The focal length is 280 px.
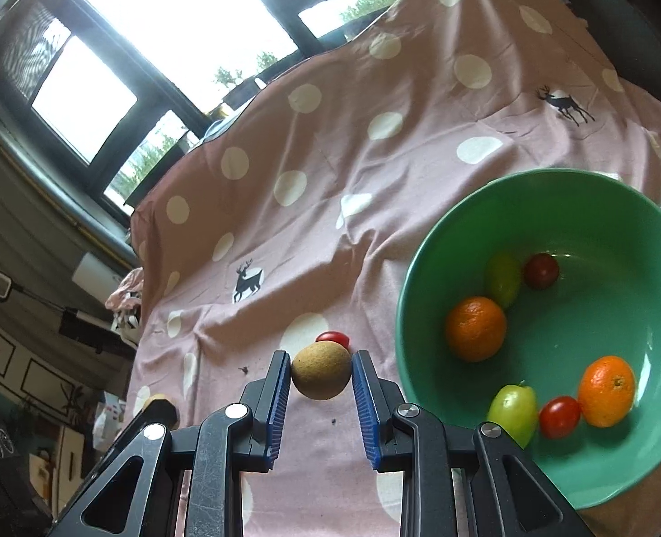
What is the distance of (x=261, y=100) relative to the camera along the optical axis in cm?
48.5

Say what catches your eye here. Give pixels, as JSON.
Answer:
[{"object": "green bowl", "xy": [603, 194]}]

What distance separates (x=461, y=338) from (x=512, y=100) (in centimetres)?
39.4

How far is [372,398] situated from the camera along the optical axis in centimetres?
8.4

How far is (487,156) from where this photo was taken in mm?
272

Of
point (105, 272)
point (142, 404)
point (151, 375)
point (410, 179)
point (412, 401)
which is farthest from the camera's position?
point (105, 272)

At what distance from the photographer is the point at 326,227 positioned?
0.377 metres

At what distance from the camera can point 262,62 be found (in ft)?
3.113

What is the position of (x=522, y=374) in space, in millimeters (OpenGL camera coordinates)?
(132, -69, -146)

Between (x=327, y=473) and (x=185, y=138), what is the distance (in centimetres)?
132.4

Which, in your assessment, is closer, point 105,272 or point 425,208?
point 425,208

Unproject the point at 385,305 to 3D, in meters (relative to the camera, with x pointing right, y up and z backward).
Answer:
(0.045, -0.030, -0.222)

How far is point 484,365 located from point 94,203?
62.24 inches

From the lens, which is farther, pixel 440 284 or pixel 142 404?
pixel 142 404

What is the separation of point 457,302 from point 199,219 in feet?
1.852

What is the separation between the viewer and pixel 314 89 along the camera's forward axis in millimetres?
462

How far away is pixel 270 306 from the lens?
1.027 feet

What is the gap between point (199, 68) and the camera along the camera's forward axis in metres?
0.892
